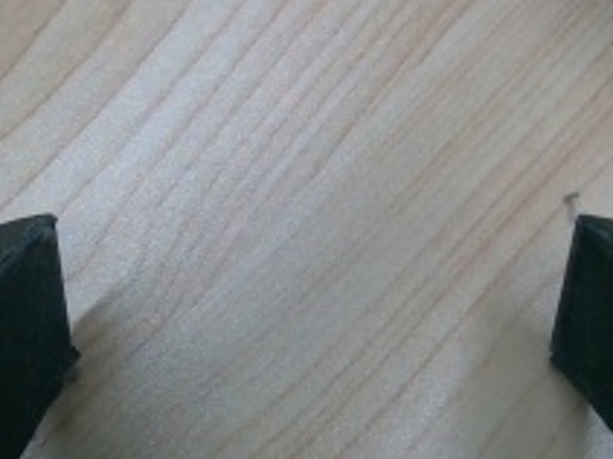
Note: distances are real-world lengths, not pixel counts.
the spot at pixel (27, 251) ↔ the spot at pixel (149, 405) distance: 33 mm.
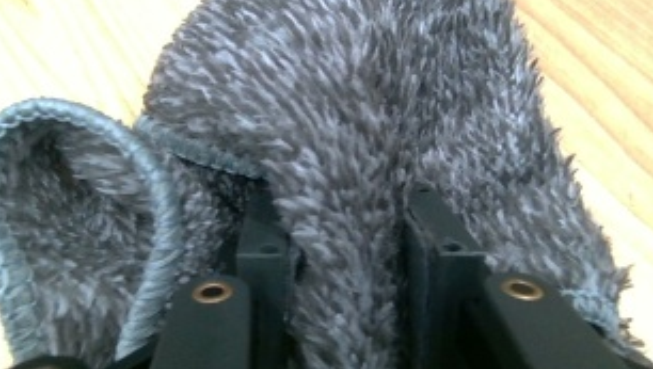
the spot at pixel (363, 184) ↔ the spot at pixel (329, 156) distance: 8 mm.
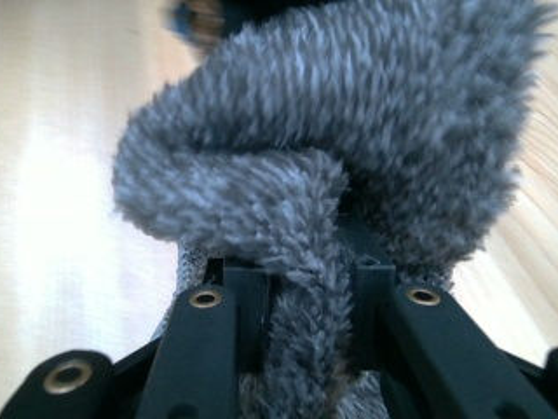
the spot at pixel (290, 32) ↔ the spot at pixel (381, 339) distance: 63 mm.
